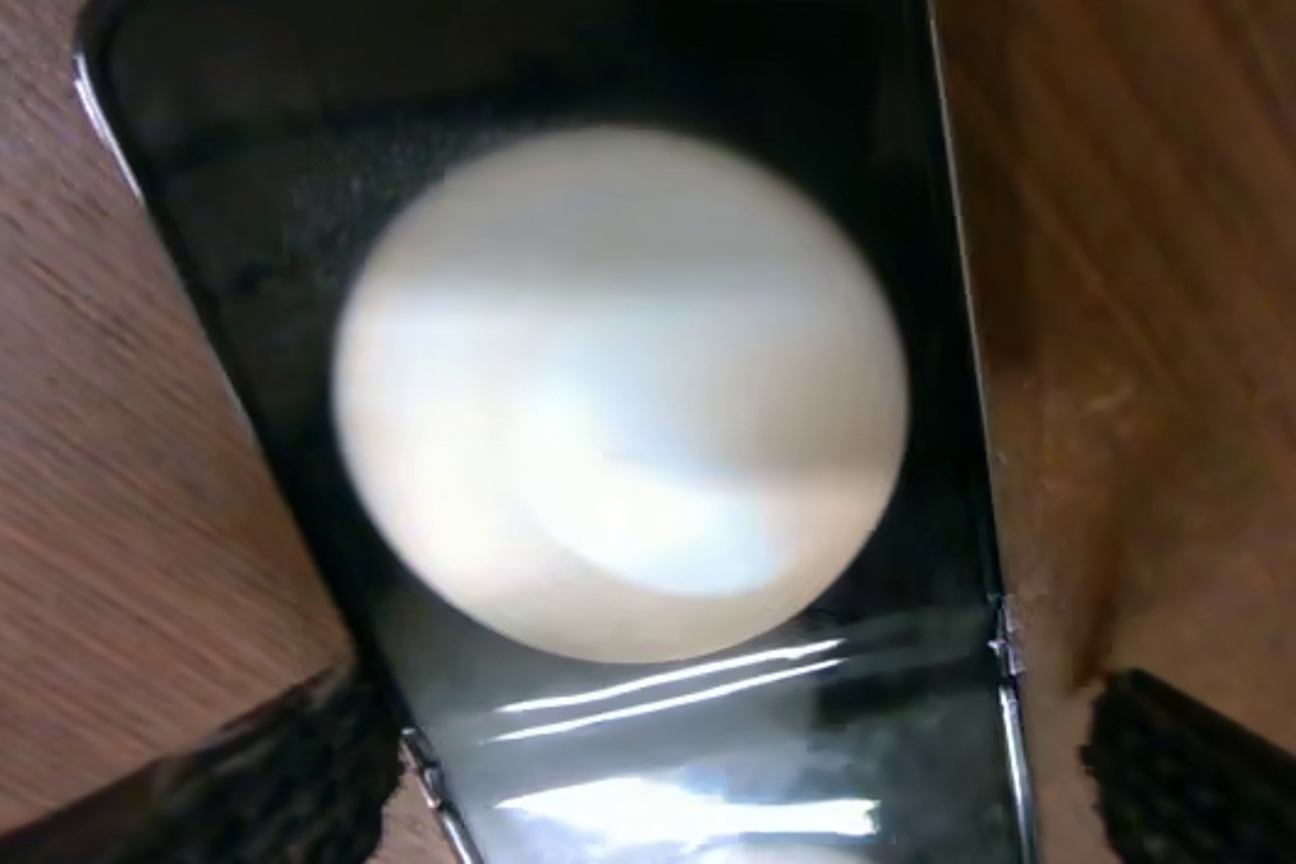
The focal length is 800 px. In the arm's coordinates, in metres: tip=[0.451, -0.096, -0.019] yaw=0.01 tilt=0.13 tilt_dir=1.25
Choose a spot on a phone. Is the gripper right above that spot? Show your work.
Phone: pixel (293, 99)
Spot straight below the gripper: (751, 705)
Gap right in the image ≈ -0.041 m
Gap up in the image ≈ 0.066 m
Image right, in the arm's axes = (cos(yaw), sin(yaw)) = (cos(0.01), sin(0.01)) = (1.000, 0.010)
Image up, in the arm's axes = (-sin(yaw), cos(yaw)) = (-0.010, 1.000)
Move = gap right * image right + gap up * image up = -0.041 * (1.000, 0.010) + 0.066 * (-0.010, 1.000) = (-0.042, 0.066) m
New position = tip + move = (0.451, -0.096) + (-0.042, 0.066) = (0.409, -0.030) m
Length of the move = sqrt((-0.042)^2 + 0.066^2) = 0.078 m
Lined up (within 0.02 m)? 0.078 >= 0.02, so no
